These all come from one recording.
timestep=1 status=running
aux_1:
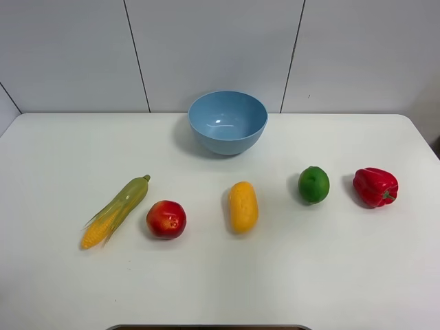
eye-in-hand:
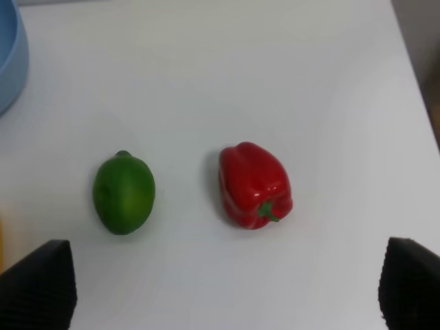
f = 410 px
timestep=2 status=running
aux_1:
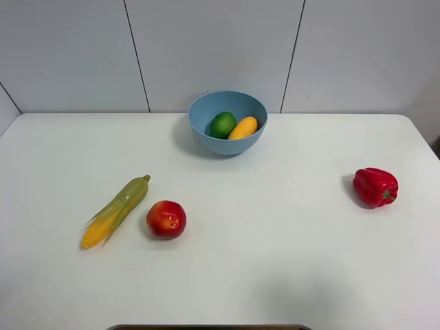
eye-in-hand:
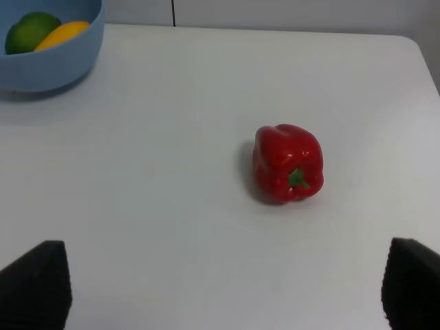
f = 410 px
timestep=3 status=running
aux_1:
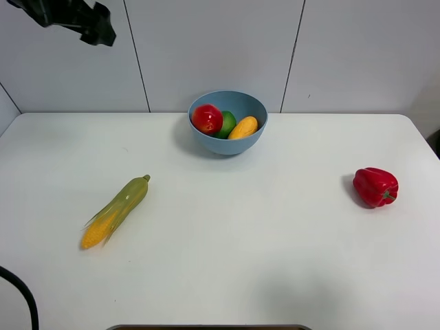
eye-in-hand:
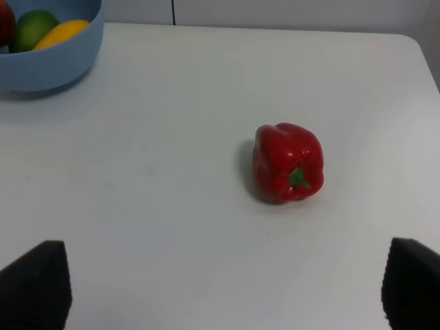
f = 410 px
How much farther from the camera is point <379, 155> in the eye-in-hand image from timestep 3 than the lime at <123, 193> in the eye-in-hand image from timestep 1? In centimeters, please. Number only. 8.7
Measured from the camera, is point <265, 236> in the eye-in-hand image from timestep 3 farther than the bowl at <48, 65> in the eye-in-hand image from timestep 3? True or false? False.
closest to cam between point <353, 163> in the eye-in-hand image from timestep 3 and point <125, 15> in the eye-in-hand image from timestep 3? point <353, 163> in the eye-in-hand image from timestep 3
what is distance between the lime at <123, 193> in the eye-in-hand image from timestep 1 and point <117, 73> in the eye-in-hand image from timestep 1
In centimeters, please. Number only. 19.1
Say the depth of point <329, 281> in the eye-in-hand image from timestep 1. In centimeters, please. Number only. 43.2
